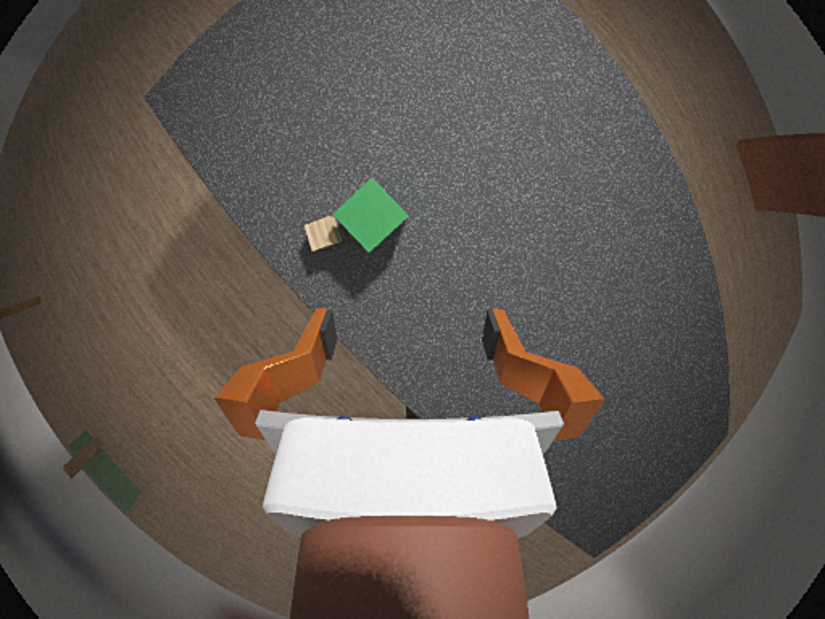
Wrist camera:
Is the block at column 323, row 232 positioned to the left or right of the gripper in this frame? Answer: left
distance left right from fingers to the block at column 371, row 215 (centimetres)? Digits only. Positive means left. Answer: +4.6
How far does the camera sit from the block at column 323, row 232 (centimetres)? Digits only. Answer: 37.0
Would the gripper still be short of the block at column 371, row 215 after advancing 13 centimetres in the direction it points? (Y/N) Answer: Y.
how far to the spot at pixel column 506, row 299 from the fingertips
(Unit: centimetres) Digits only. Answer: 34.6
